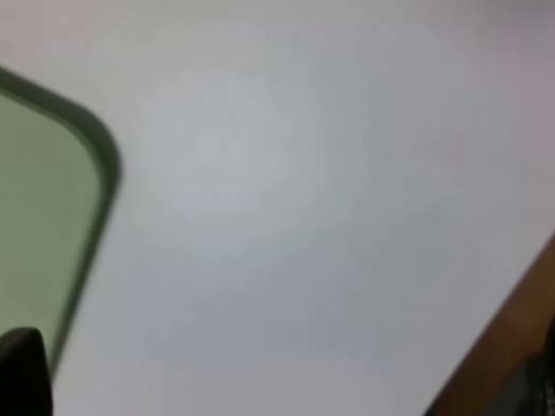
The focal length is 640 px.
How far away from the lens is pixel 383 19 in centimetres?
28.9

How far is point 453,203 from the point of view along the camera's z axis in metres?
0.307

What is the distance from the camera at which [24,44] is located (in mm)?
335

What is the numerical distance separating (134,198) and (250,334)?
100 mm

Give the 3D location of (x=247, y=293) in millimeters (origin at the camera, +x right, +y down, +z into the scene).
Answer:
(-17, 47, 350)

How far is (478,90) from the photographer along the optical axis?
289 millimetres

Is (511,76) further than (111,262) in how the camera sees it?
No

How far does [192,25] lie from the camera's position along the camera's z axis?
311 millimetres

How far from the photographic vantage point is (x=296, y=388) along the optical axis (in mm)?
362

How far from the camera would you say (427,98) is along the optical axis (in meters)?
0.295

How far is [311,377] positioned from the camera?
0.358 metres

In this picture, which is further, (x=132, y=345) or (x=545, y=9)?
(x=132, y=345)

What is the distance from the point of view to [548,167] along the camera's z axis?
0.291 m

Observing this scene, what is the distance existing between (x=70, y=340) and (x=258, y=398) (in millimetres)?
121

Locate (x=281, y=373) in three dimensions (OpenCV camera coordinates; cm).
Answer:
(0.2, 9.4, 36.1)

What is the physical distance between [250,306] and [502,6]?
0.637 ft

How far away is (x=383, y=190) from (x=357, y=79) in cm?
5.5

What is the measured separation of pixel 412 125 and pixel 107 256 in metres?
0.185

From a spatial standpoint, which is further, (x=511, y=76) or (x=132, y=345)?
(x=132, y=345)

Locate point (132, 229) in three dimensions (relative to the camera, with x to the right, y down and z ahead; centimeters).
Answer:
(-8.1, 1.2, 35.5)

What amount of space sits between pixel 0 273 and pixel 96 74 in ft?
0.459
